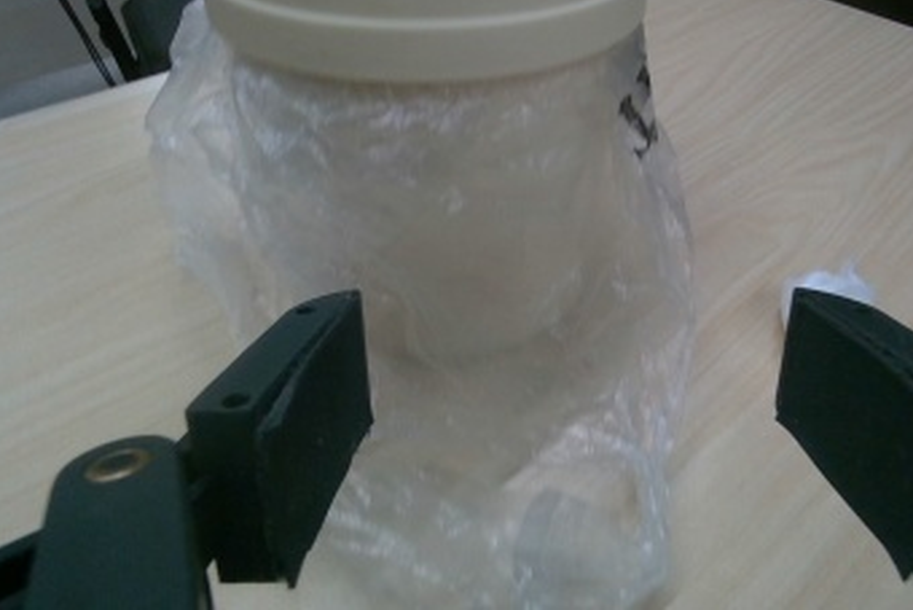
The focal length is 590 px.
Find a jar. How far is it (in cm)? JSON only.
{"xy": [460, 208], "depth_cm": 17.3}
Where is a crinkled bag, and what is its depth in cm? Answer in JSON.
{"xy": [551, 479], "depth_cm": 20.4}
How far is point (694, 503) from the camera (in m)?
0.201
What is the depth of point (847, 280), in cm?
27.0
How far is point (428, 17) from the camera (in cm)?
14.0
